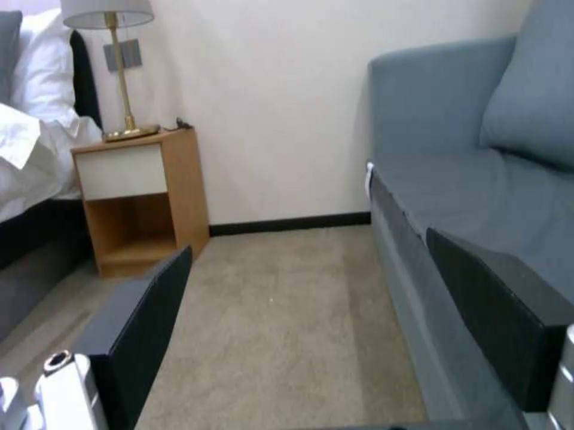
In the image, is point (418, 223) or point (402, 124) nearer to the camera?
point (418, 223)

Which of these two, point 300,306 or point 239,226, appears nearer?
point 300,306

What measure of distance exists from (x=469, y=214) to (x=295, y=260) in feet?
2.481

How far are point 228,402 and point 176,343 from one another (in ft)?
0.902

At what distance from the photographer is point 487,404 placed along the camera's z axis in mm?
292

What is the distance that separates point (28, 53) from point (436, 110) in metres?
1.654

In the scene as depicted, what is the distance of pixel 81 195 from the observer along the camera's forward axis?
120.6 cm

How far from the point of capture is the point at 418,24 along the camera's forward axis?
4.015 ft

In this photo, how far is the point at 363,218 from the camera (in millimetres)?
1442

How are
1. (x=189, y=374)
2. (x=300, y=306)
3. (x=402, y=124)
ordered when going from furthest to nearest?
(x=402, y=124) > (x=300, y=306) > (x=189, y=374)

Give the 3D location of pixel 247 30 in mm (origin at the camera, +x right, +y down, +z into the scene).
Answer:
(-172, -606, 1303)

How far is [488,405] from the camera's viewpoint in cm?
29.2

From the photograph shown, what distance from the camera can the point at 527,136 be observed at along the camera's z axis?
815 millimetres

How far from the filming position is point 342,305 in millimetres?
953

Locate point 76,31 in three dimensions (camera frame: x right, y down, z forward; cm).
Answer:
(-96.4, -62.6, 134.1)

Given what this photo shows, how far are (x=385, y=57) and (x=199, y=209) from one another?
96.0cm

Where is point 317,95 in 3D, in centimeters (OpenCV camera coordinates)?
(14.1, -39.8, 133.3)

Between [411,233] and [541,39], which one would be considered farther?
[541,39]

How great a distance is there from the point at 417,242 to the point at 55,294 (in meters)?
1.394

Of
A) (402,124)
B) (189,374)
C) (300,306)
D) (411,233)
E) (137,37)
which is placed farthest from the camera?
(137,37)

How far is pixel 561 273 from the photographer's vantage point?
384 mm

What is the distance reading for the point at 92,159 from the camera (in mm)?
1146

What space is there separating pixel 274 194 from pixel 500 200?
995 mm
